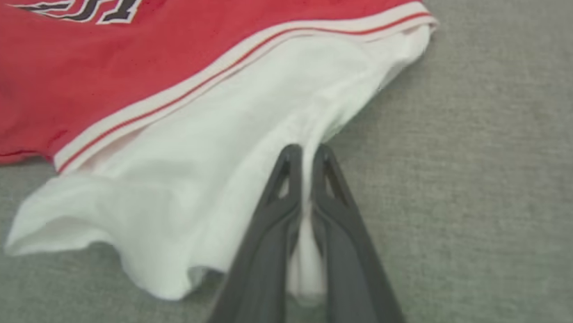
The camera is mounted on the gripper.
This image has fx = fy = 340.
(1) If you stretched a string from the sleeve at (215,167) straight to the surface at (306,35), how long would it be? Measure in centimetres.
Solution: 6
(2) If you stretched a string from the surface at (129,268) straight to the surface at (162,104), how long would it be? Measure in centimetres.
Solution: 6
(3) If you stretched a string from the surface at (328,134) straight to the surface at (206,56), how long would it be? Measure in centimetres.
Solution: 6
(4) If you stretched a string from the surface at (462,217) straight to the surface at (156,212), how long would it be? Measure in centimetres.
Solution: 9
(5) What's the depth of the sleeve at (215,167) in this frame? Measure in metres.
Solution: 0.11
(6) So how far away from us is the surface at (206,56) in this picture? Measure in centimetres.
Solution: 14
